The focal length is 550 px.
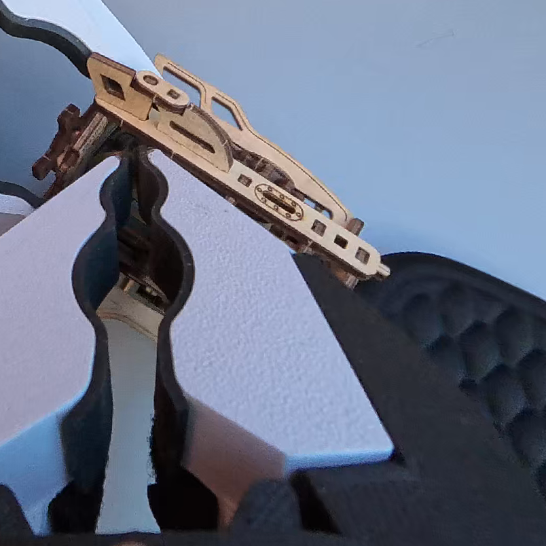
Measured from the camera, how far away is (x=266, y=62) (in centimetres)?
24.0

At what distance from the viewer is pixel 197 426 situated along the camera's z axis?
7.2 centimetres

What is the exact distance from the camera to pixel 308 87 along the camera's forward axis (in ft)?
0.805

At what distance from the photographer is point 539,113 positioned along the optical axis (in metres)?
0.289

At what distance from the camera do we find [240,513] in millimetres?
63

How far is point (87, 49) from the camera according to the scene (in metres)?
0.122

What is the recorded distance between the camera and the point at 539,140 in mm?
285

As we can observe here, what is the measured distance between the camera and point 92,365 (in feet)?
0.244
